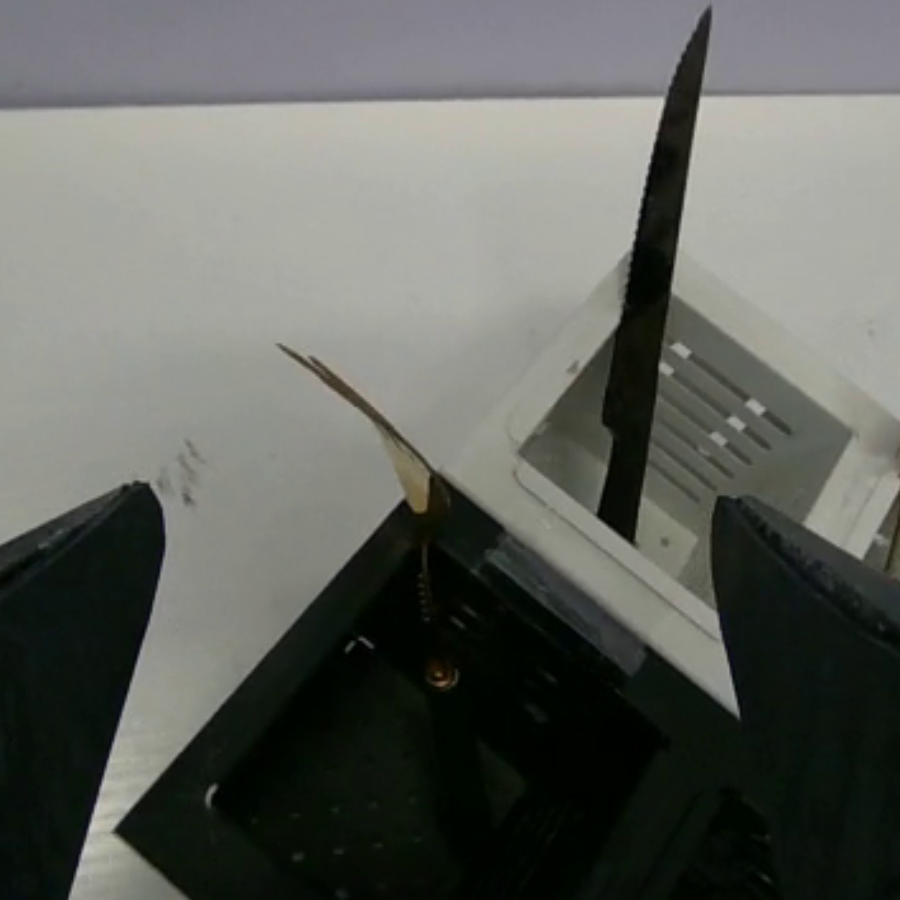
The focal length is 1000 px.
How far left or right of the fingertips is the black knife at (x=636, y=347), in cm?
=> 5.2 cm to the right.
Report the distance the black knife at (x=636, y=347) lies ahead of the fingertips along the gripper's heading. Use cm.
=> 11.2 cm.
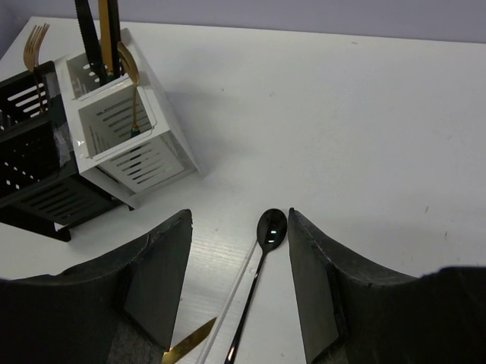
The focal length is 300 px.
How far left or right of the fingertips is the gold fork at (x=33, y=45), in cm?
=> 26.7 cm to the left.
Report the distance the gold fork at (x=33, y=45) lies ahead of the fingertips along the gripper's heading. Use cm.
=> 28.2 cm.
